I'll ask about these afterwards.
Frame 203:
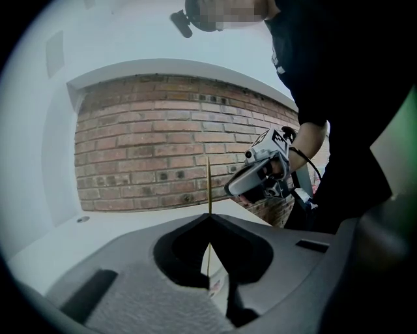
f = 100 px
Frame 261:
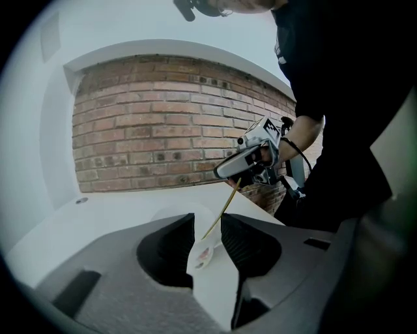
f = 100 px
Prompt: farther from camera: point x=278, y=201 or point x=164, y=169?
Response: Point x=278, y=201.

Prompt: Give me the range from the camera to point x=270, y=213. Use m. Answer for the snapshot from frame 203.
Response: Around 0.667 m.

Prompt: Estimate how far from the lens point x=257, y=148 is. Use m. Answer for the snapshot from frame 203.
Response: Around 0.228 m.

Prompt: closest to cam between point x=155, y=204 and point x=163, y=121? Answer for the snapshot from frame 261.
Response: Point x=155, y=204.

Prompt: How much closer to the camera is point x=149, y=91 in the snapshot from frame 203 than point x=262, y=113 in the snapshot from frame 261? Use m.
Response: 0.217 m.

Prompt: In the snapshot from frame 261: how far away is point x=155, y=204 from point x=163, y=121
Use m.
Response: Around 0.354 m.

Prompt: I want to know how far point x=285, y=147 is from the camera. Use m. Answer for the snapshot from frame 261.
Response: Around 0.236 m.

